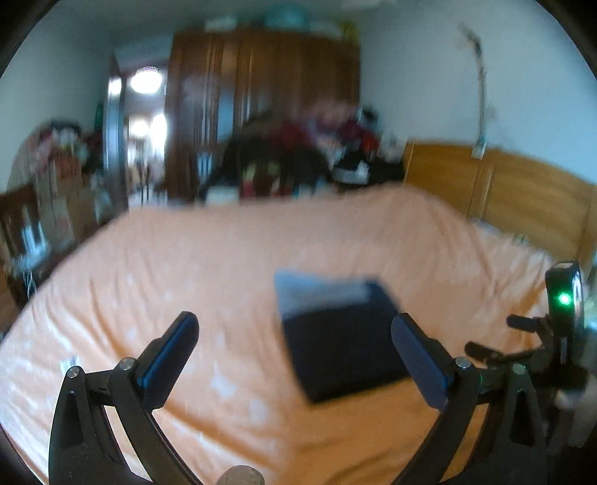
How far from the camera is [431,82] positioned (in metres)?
1.130

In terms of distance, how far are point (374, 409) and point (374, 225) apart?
871mm

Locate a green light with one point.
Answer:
(563,299)

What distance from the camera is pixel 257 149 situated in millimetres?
1602

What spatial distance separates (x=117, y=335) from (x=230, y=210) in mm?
967

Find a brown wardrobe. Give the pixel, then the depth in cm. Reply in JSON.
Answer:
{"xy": [261, 93], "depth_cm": 180.0}

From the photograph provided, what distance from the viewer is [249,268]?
69.0cm

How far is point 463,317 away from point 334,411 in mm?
439

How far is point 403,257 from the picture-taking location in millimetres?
767

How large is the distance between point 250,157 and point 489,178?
5.241 ft

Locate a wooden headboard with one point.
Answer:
(504, 194)

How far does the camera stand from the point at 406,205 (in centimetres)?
114.2

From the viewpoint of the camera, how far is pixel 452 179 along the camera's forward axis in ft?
3.754

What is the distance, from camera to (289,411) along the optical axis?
0.288 metres

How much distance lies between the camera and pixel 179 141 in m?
1.793

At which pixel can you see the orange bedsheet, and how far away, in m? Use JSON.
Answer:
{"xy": [187, 269], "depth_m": 0.656}

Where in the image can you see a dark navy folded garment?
(341, 341)

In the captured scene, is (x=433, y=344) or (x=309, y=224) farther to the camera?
(x=309, y=224)

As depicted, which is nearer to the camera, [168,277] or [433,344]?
[433,344]

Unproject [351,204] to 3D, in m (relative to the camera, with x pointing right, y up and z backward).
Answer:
(0.312, 0.264, -1.346)

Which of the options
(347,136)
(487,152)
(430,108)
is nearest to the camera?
(487,152)

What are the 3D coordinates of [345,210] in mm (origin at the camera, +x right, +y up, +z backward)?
(258, 213, -1266)
